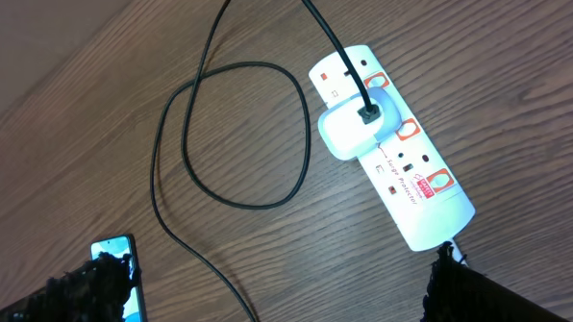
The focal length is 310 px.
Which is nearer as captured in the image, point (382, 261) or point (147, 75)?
point (382, 261)

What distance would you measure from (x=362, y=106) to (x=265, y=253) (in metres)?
0.197

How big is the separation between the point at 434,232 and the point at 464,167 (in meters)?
0.070

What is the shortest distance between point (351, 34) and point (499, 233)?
0.242m

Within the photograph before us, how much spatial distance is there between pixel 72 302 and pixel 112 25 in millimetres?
501

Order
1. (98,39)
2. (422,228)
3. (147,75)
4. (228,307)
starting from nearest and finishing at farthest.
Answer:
(422,228), (228,307), (147,75), (98,39)

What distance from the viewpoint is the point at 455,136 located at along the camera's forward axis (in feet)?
0.976

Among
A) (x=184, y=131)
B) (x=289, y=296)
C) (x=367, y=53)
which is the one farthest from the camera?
(x=184, y=131)

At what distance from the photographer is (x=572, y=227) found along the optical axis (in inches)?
10.44

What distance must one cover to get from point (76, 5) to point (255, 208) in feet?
1.230

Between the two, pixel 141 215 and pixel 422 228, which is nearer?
pixel 422 228

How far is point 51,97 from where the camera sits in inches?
19.51

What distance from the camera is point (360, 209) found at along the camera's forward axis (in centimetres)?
32.4

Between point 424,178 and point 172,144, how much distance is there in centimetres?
30.4

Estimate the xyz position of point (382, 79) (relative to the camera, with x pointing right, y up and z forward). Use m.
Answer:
(0.092, 0.079, 0.302)

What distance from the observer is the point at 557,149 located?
271mm

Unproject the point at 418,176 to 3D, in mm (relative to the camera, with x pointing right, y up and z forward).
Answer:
(119, -14, 283)

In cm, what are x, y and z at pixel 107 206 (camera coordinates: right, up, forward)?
(-25.7, -6.5, 44.1)

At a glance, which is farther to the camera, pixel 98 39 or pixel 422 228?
pixel 98 39

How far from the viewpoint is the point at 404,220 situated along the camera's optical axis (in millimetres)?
287

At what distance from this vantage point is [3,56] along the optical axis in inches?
17.37

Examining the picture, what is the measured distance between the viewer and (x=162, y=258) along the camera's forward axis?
0.404 meters

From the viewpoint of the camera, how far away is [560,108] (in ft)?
0.892
